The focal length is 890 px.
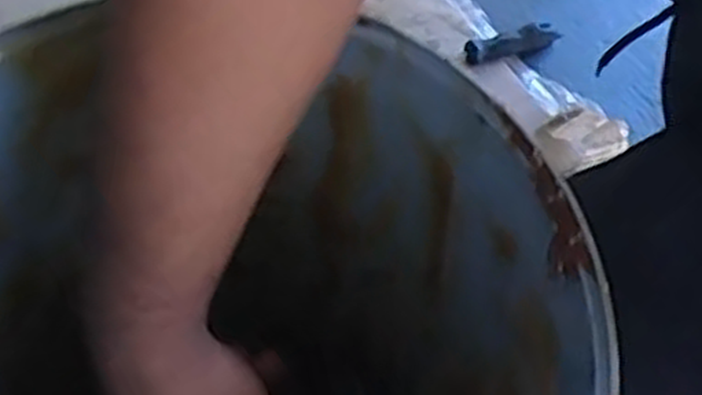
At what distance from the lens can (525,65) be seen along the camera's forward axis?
2.873 feet

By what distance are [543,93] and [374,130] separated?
0.443 m

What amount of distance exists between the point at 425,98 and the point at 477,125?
2.8 centimetres

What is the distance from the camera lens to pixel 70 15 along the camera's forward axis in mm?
386

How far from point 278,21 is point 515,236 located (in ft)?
0.549

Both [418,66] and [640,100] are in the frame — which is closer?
[418,66]

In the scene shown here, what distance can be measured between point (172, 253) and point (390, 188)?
0.562 ft

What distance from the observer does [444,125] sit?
0.403 meters

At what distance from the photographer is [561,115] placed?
32.36 inches

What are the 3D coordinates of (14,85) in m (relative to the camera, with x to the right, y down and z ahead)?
(-0.154, -0.051, 0.395)

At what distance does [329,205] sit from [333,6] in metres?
0.241

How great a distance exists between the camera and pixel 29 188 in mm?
448

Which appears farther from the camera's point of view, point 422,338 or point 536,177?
point 422,338

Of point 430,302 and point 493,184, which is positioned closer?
point 493,184

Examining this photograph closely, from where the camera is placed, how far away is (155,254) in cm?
32.2

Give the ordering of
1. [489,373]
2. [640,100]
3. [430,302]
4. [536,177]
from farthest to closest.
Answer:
[640,100] → [430,302] → [489,373] → [536,177]

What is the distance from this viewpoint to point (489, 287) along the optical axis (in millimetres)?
424

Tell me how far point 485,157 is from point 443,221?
0.062 metres

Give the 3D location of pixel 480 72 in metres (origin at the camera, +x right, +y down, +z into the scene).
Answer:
(0.124, -0.122, 0.864)

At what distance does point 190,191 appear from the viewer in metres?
0.308

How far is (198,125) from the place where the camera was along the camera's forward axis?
29.0 centimetres

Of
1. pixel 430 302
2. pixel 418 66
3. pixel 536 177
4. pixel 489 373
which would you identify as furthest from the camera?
pixel 430 302

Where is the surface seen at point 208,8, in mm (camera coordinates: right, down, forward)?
(-43, -57, 261)
